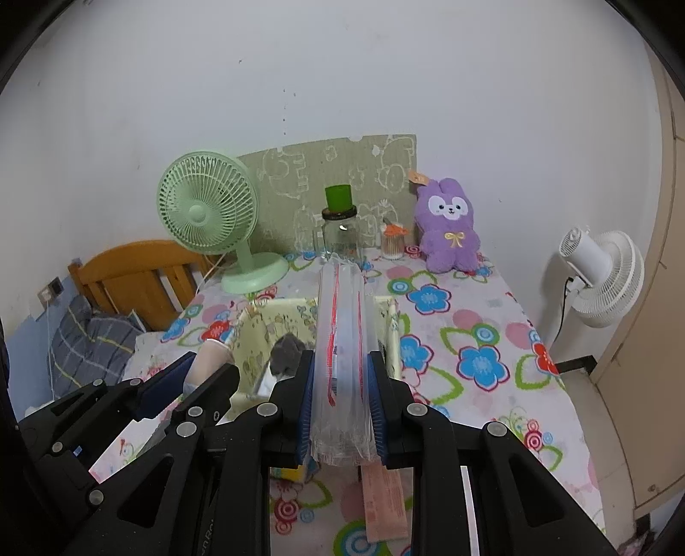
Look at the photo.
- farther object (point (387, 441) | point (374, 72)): Point (374, 72)
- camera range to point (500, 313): 40.2 cm
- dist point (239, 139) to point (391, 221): 43.8 cm
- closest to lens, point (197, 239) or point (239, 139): Point (197, 239)
